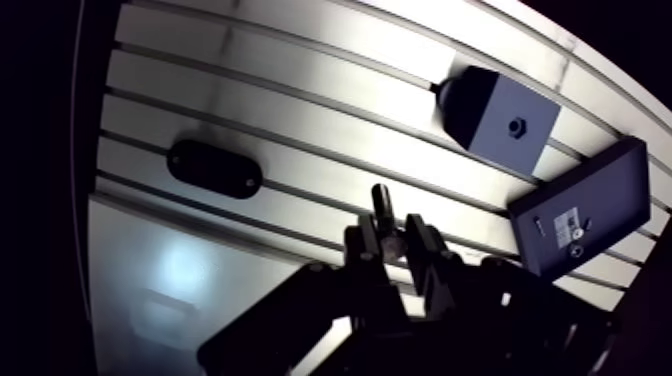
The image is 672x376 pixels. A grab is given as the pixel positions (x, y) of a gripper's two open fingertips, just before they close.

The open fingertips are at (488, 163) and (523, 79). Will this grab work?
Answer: Yes

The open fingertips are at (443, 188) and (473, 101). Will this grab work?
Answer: No

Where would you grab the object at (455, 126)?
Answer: [[481, 159], [521, 78]]

